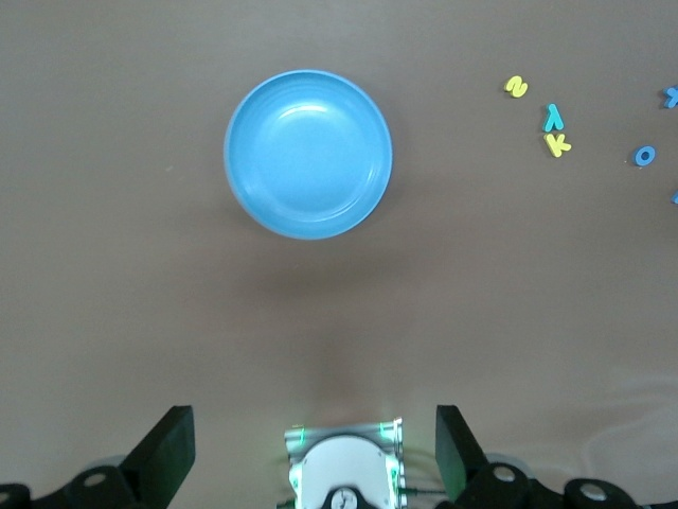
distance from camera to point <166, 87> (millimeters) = 470
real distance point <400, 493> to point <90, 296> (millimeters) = 593
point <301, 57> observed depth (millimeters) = 467
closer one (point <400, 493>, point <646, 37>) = point <646, 37>
